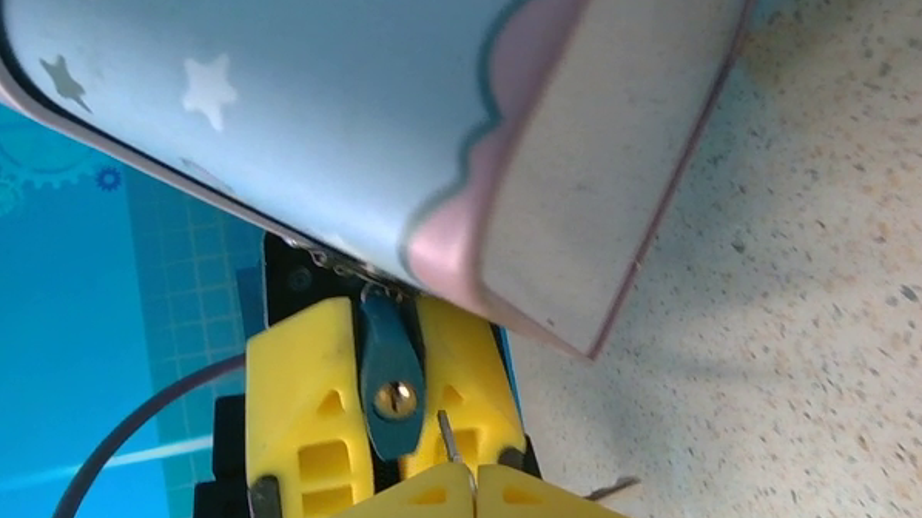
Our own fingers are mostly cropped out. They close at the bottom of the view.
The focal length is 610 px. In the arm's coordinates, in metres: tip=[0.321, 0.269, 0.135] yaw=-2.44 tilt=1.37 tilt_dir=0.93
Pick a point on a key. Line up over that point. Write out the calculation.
Key: pixel (449, 440)
Going straight down, the gripper lands: right of the image
Offset right in the image ≈ -0.025 m
Offset up in the image ≈ -0.019 m
Image right, in the arm's axes = (cos(yaw), sin(yaw)) = (cos(-2.44), sin(-2.44)) = (-0.764, -0.645)
Image up, in the arm's axes = (-sin(yaw), cos(yaw)) = (0.645, -0.764)
Move = offset right × image right + offset up × image up = -0.025 × (-0.764, -0.645) + (-0.019) × (0.645, -0.764) = (0.007, 0.031) m
Target = tip + move = (0.321, 0.269) + (0.007, 0.031) = (0.328, 0.300) m
Length of the move = √(0.007² + 0.031²) = 0.032 m
Lined up before moving (within 0.02 m)? 0.032 ≥ 0.02, so no
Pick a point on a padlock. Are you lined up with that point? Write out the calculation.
Padlock: pixel (386, 387)
Going straight down, the gripper lands: right of the image
Offset right in the image ≈ -0.025 m
Offset up in the image ≈ 0.000 m
Image right, in the arm's axes = (cos(yaw), sin(yaw)) = (cos(-2.44), sin(-2.44)) = (-0.764, -0.645)
Image up, in the arm's axes = (-sin(yaw), cos(yaw)) = (0.645, -0.764)
Move = offset right × image right + offset up × image up = -0.025 × (-0.764, -0.645) + 0.000 × (0.645, -0.764) = (0.019, 0.016) m
Target = tip + move = (0.321, 0.269) + (0.019, 0.016) = (0.340, 0.285) m
Length of the move = √(0.019² + 0.016²) = 0.025 m
Lined up (within 0.02 m)? 0.025 ≥ 0.02, so no
